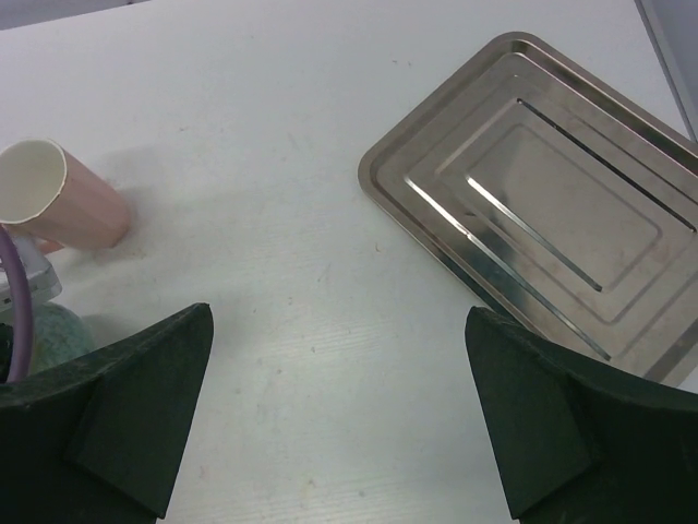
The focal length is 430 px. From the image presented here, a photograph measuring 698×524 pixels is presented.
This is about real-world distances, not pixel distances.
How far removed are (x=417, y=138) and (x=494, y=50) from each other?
5.41 inches

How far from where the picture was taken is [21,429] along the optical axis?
61 mm

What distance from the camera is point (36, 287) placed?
10.01 inches

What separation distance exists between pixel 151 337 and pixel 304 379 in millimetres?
311

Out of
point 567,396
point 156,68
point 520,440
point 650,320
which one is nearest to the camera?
point 567,396

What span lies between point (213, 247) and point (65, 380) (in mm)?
382

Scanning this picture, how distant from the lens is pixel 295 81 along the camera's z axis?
498 mm

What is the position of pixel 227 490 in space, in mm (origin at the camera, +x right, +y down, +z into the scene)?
(-107, 207, 382)

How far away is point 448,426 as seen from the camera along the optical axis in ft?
1.241

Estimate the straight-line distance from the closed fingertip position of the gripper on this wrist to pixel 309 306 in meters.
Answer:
0.276

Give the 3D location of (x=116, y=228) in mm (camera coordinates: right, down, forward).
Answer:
(-240, -33, 445)

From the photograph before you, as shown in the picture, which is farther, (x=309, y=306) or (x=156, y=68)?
(x=156, y=68)

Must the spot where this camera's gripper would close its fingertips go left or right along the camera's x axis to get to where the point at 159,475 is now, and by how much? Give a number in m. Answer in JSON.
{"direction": "left", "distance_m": 0.044}

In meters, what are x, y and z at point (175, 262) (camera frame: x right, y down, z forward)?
(-0.181, 0.002, 0.450)

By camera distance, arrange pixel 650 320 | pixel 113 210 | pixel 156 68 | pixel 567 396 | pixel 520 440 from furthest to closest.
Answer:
pixel 156 68 → pixel 113 210 → pixel 650 320 → pixel 520 440 → pixel 567 396

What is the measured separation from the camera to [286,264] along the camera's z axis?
1.432ft

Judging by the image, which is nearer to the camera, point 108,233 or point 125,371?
point 125,371

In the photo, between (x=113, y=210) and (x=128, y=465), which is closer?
(x=128, y=465)

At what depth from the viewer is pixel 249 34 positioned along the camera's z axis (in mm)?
525

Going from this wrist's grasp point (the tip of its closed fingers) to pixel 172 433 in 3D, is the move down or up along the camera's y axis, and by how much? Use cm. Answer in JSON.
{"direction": "down", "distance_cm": 2.8}

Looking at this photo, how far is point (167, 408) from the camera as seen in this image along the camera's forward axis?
11.1 centimetres

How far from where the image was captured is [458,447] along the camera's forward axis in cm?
37.3

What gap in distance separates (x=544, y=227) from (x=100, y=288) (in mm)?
460

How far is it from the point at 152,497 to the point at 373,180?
0.381 m

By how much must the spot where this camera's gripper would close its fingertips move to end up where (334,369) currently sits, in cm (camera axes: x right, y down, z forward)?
(-0.9, 8.3, 25.4)

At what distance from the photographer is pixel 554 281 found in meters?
0.403

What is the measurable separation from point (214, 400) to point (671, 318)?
426 mm
